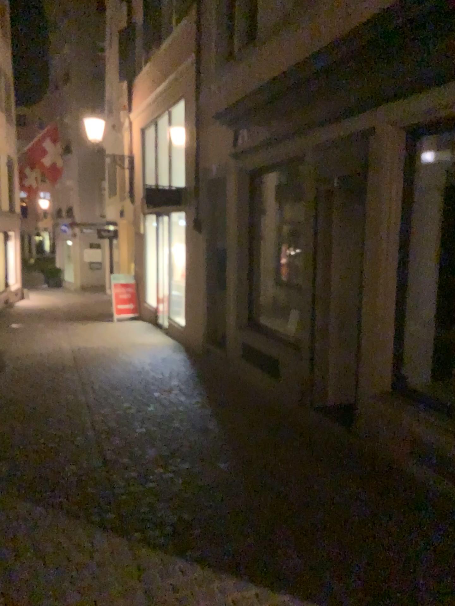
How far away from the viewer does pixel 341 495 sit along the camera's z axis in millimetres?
3322

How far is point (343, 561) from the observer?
2.59m

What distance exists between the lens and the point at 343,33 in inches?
151

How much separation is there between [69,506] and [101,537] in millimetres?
454

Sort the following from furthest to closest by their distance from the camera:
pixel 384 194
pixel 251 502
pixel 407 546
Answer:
pixel 384 194 > pixel 251 502 > pixel 407 546

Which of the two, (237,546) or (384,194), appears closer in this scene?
(237,546)

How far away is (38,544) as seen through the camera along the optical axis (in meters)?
2.80

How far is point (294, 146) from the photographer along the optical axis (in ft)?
16.1

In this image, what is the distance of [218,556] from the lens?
2664 mm

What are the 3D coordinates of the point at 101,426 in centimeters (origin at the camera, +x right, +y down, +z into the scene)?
(-115, 120, 472)

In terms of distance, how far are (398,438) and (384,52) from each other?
2.79 meters

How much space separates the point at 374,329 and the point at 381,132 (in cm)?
149

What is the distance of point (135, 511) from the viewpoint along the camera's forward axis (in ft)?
10.4

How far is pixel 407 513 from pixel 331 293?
236 cm

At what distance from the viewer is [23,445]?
13.8ft

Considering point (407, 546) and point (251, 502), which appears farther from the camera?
point (251, 502)

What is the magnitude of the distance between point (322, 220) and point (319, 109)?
1001mm

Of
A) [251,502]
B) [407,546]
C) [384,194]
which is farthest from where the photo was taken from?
[384,194]

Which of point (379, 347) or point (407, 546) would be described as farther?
point (379, 347)

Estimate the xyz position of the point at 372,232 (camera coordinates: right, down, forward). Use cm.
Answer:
(112, -50, 395)

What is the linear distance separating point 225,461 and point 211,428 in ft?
2.50

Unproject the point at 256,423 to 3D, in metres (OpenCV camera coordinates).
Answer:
(0.27, 1.17, 4.71)

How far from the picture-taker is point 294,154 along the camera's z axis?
4.93m
